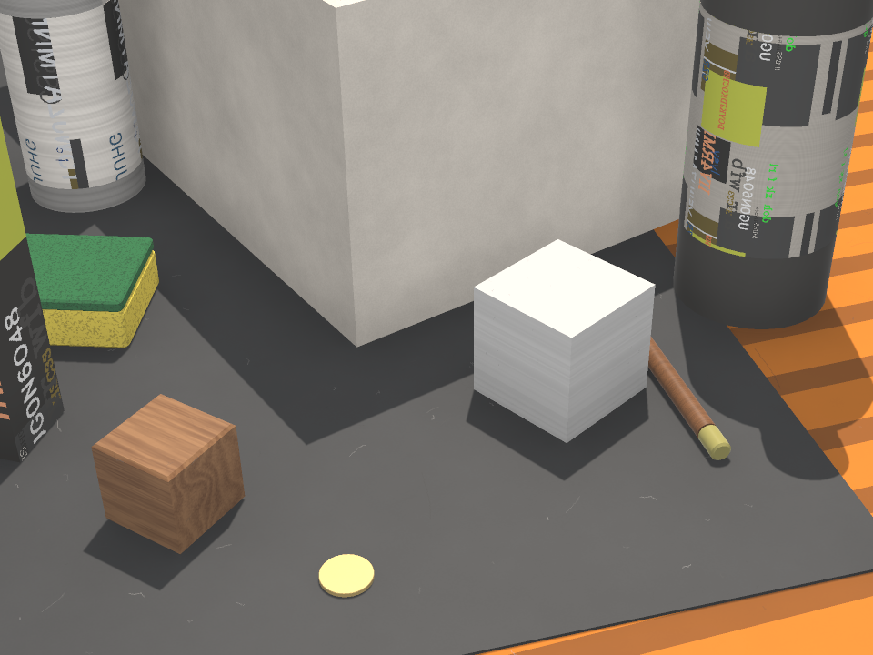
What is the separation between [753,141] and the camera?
606mm

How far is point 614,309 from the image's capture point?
576 millimetres

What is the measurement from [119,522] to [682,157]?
355 millimetres

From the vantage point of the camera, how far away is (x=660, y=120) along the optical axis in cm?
70.2

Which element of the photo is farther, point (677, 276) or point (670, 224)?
point (670, 224)

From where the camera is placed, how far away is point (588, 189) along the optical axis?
695 millimetres

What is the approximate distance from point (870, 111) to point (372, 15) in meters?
0.415

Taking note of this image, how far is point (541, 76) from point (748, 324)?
0.510 ft

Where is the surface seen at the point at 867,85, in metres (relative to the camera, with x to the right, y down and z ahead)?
(0.281, -0.158, 0.888)

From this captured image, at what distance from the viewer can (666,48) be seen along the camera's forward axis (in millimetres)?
679

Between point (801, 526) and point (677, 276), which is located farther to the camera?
point (677, 276)

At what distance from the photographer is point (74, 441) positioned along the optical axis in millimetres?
598

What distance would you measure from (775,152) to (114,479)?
1.041 feet

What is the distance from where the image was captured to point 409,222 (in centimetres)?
63.5

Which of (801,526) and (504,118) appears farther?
(504,118)

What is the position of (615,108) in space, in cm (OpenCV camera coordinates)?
(8.9, -10.9, 67.8)

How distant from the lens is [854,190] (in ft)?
2.538
